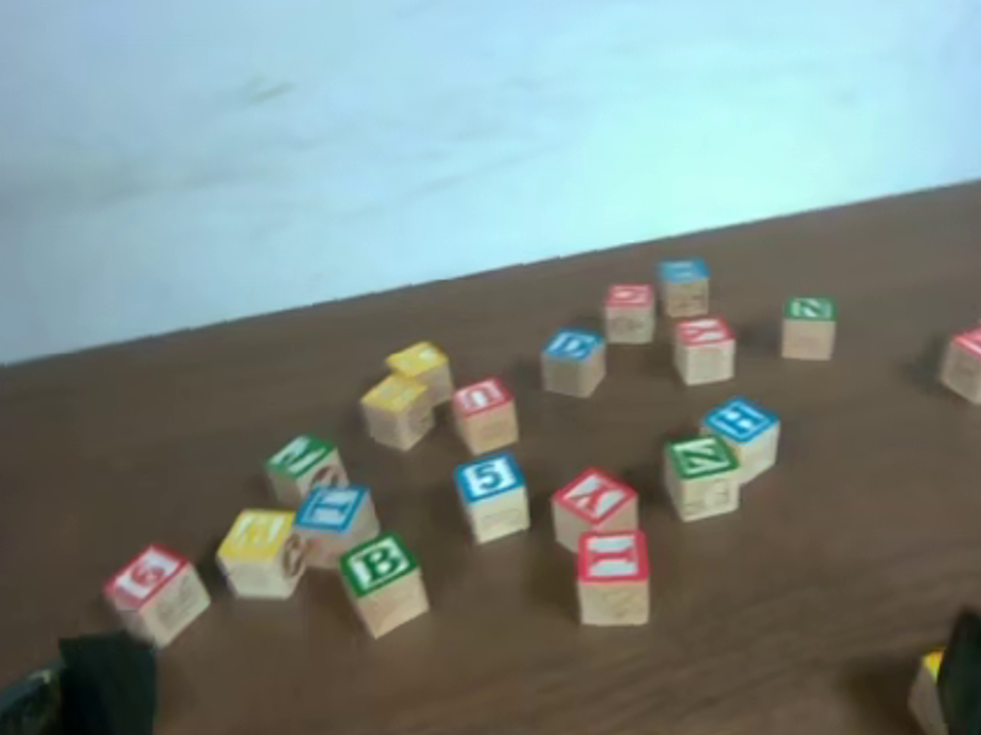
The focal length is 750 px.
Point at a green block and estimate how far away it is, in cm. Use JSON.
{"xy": [375, 562], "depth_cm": 34.8}
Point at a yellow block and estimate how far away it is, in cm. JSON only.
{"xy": [257, 537], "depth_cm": 37.0}
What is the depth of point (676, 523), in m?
0.39
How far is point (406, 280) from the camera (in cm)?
63.5
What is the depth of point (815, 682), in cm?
31.1
